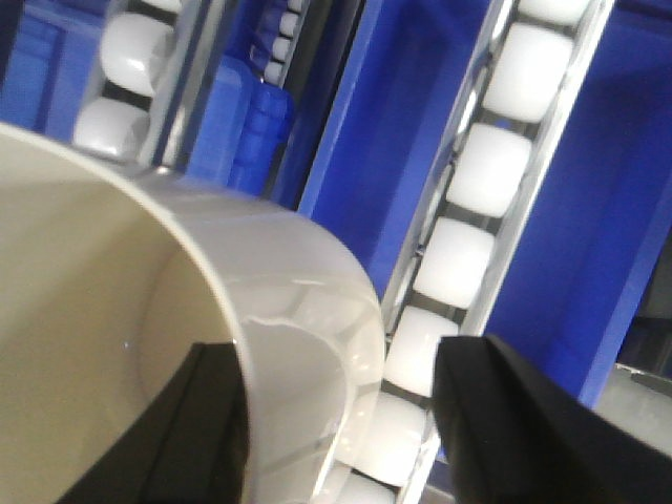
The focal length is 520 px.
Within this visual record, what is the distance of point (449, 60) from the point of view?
70.7 centimetres

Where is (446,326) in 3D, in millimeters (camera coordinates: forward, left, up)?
(215, -46, -38)

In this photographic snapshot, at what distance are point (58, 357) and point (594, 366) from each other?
38.5 cm

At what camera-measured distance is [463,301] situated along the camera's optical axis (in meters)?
0.22

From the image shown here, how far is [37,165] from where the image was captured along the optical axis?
133 mm

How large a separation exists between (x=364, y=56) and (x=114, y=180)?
0.39 m

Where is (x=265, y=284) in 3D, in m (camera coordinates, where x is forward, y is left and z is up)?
(0.096, 0.013, -0.009)

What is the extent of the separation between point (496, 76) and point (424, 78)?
0.53 meters

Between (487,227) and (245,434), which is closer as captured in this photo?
(245,434)

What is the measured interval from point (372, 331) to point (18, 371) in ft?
0.39

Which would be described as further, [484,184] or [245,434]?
[484,184]

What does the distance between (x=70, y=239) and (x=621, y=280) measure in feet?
1.43

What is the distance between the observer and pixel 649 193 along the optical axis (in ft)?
1.62

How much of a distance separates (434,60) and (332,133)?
304 millimetres

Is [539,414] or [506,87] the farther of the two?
[506,87]

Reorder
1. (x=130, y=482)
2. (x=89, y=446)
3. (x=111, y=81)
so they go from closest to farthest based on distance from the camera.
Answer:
(x=130, y=482) → (x=89, y=446) → (x=111, y=81)

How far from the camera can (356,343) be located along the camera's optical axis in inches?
4.93

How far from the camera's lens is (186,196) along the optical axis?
106mm

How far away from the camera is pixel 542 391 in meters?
0.09

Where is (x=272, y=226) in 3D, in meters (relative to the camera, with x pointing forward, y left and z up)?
(0.117, 0.014, 0.002)

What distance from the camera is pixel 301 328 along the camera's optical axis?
10.4 centimetres

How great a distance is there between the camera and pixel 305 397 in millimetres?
105

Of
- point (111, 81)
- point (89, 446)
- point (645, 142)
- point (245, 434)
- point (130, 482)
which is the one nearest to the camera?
point (130, 482)
